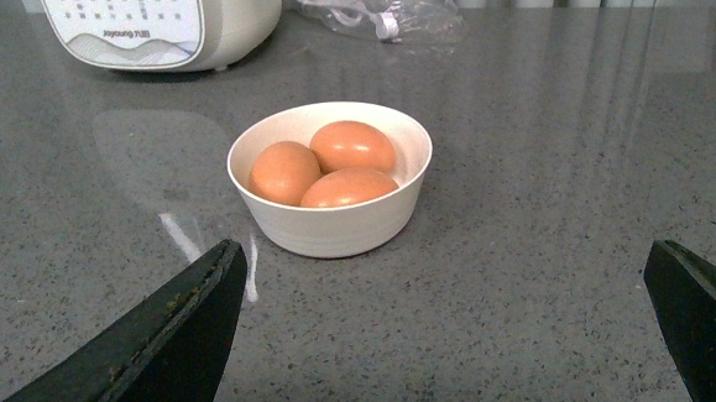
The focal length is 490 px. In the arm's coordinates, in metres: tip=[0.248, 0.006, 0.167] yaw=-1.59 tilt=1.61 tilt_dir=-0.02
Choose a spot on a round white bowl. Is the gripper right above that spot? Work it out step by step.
Round white bowl: at (332, 218)
Where the gripper would land: below the picture
Error right in the picture: about -0.043 m
Error up in the picture: about 0.123 m
Picture right, in the arm's axes = (cos(yaw), sin(yaw)) = (cos(-1.59), sin(-1.59)) = (-0.019, -1.000)
Picture up, in the arm's axes = (-sin(yaw), cos(yaw)) = (1.000, -0.019)
Move = error right * picture right + error up * picture up = -0.043 * (-0.019, -1.000) + 0.123 * (1.000, -0.019) = (0.124, 0.041) m
Goal = tip + move = (0.248, 0.006) + (0.124, 0.041) = (0.372, 0.047) m
Length of the move = sqrt(0.124^2 + 0.041^2) = 0.131 m
Lined up (within 0.02 m)? 0.131 >= 0.02, so no
